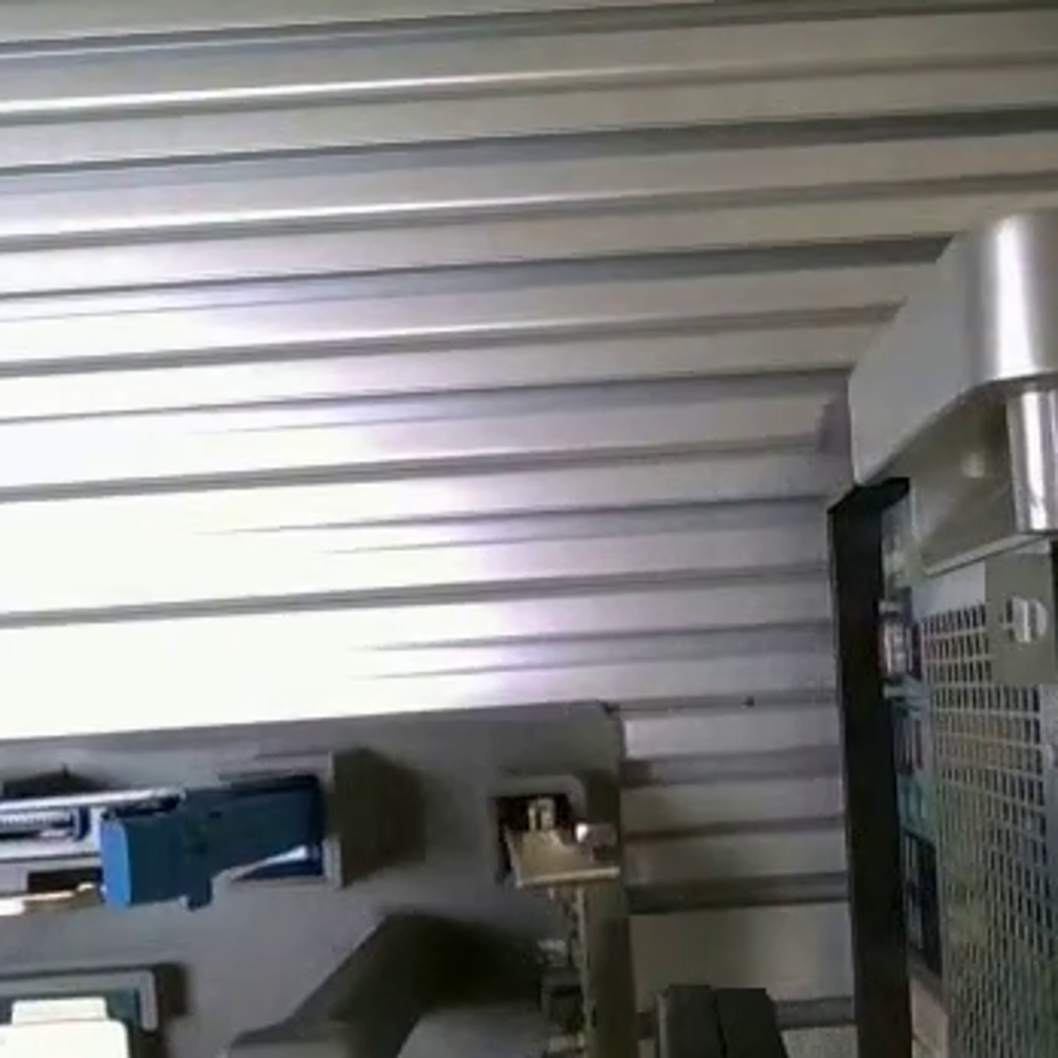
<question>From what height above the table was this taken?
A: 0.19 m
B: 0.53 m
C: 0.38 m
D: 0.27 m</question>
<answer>C</answer>
